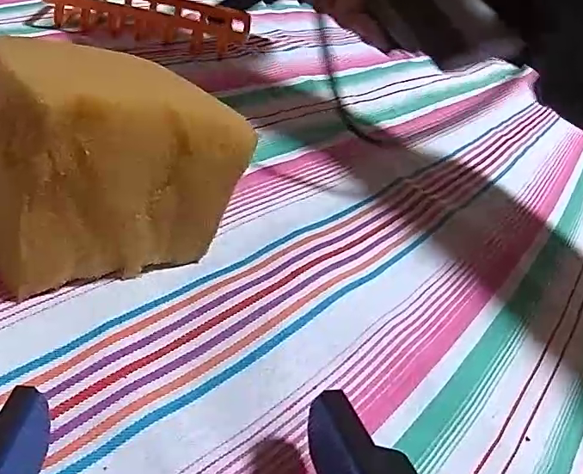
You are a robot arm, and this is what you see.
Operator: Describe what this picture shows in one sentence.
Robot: A yellowish-brown, sponge-like block sits on a white cloth with colourful stripes, with dark gripper tips at the bottom edge, a slatted orange object at the top left and a blurry dark shape at the top right.
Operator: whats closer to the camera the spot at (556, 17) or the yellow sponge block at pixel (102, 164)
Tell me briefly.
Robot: Should be the yellow sponge block at pixel (102, 164).
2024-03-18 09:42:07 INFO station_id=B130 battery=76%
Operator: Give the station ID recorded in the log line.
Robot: The station ID is B130.
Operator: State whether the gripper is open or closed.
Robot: It is open.
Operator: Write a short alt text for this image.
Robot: A tan, sponge-like block on a colourful striped cloth, seen from a gripper's camera.
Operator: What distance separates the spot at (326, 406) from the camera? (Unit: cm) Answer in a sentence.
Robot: It's 11.1cm away.
